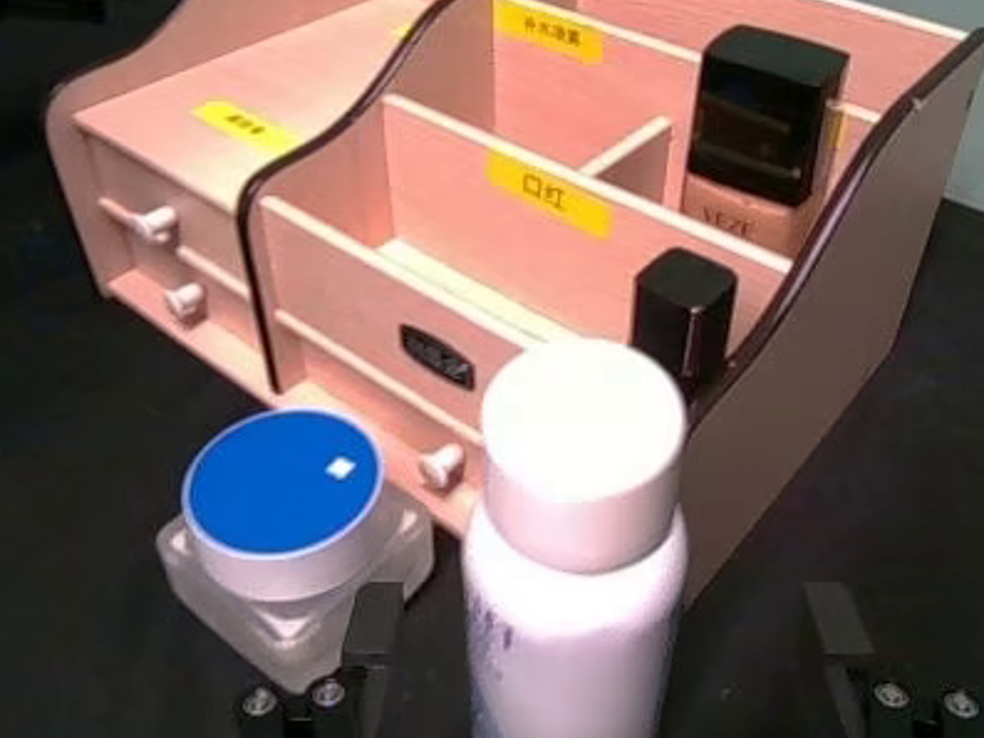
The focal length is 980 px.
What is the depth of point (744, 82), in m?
0.272
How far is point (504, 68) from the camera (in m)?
0.376
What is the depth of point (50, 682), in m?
0.278
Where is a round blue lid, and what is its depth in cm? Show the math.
Location: (283, 479)
Endpoints: (184, 482), (380, 482)
Size in pixels = 380 - 184 = 196 px
True size ≈ 5.3 cm
Depth = focal length * true size / size in pixels = 980 * 5.3 / 196 = 26.5 cm
